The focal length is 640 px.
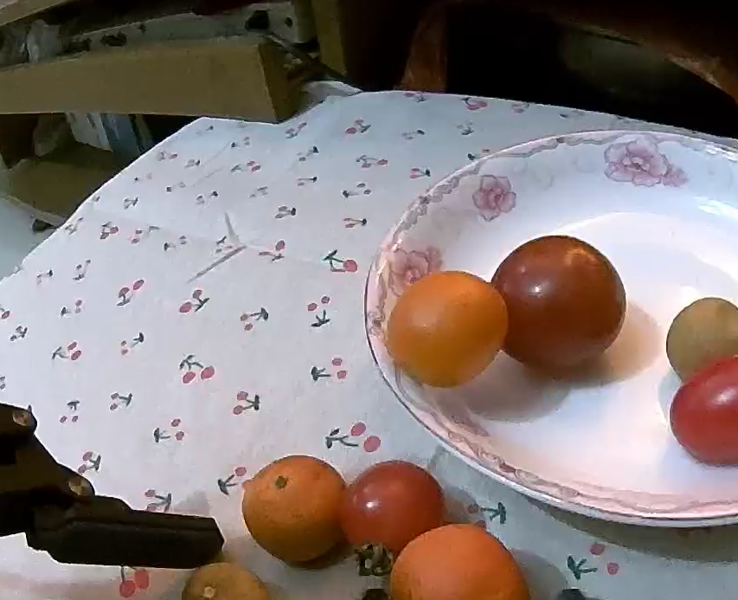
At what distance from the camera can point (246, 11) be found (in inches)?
16.73

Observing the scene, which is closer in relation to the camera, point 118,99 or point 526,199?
point 526,199

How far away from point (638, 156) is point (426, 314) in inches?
5.50

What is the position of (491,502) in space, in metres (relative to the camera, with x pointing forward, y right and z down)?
(0.179, 0.036, 0.059)

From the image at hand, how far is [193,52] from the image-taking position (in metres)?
0.41

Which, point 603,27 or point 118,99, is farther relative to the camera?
point 118,99

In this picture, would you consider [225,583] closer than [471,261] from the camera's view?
Yes

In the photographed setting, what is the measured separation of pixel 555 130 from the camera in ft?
1.07

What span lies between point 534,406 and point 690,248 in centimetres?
9.9

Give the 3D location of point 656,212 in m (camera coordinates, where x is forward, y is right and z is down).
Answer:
(0.244, 0.115, -0.040)

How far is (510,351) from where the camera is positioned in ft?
0.63

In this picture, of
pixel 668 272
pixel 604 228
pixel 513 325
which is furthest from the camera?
pixel 604 228

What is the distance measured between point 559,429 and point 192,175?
0.912ft

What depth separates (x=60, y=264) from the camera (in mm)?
339

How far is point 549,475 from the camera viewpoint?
0.16m

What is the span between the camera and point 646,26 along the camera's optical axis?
1.097 ft

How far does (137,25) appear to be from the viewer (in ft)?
1.64

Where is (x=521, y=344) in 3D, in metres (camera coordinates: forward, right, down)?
(0.187, 0.045, 0.013)

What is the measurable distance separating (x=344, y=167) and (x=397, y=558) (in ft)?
0.78

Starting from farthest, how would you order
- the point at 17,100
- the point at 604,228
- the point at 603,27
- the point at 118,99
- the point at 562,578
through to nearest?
the point at 17,100, the point at 118,99, the point at 603,27, the point at 604,228, the point at 562,578

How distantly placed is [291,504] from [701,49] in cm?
32.1

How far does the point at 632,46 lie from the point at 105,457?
37.2 cm

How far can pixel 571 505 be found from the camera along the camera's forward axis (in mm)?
136
